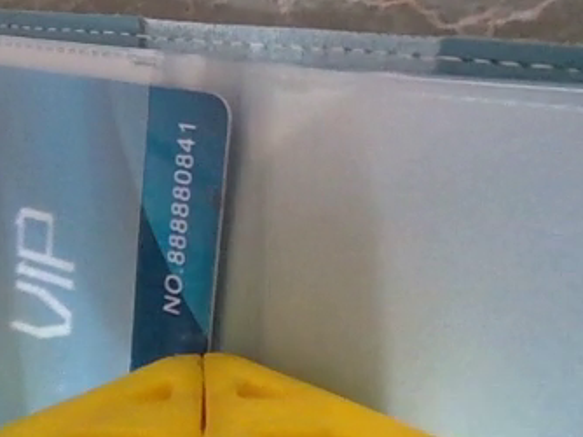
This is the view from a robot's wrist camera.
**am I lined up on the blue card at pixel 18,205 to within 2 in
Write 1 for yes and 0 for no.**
1

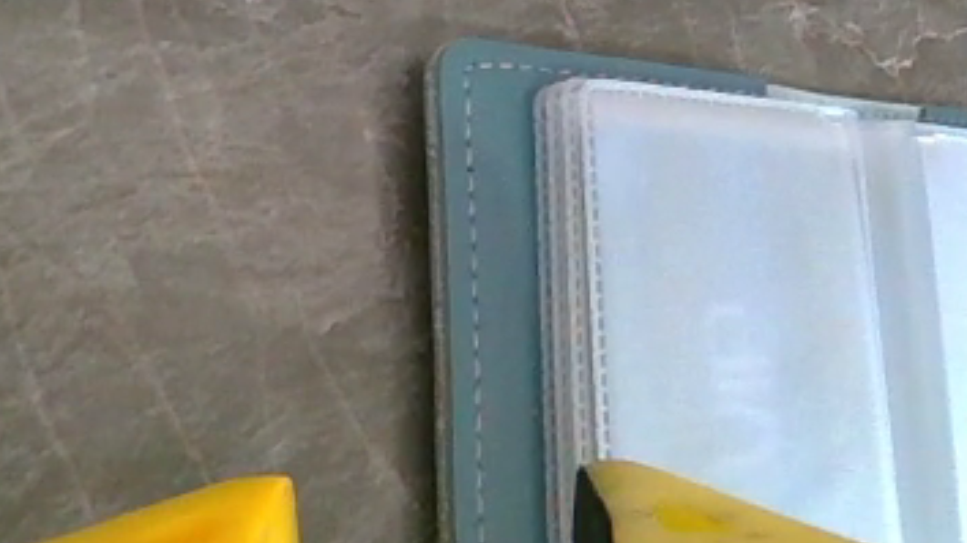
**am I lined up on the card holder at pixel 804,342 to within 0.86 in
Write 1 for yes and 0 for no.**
0

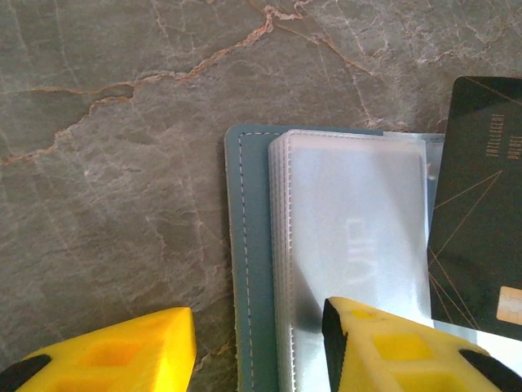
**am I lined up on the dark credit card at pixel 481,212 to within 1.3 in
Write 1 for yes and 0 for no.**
0

